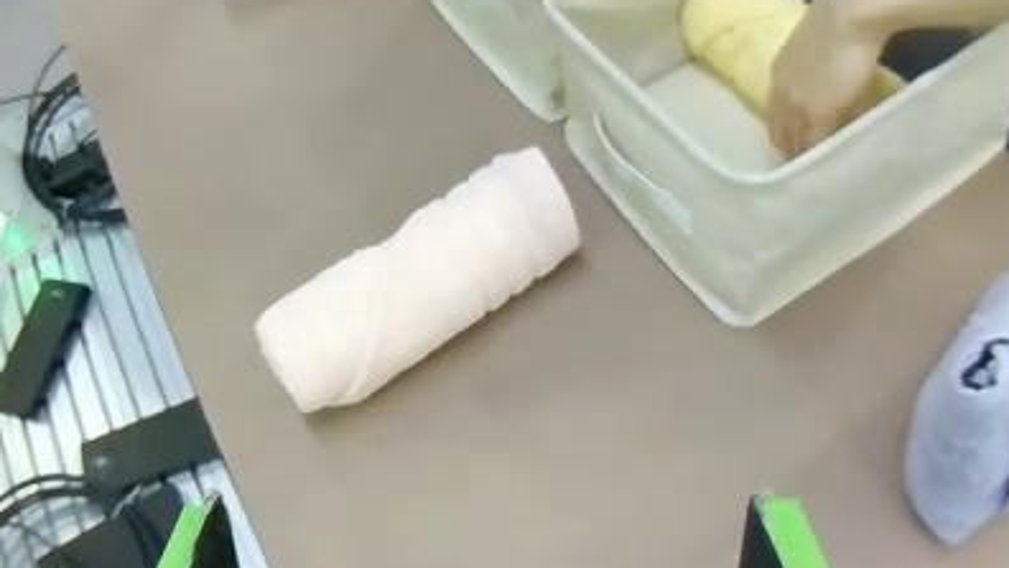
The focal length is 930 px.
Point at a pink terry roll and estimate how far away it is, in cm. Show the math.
Location: (347, 332)
Edge pixels: (278, 377), (564, 191)
Span in pixels = √((564 − 278)² + (377 − 191)²) = 341 px
True span ≈ 21.4 cm
Depth = focal length × true span / span in pixels = 930 × 21.4 / 341 = 58.4 cm
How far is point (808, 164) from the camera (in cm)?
47.2
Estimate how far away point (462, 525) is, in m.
0.552
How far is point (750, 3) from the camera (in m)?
0.634
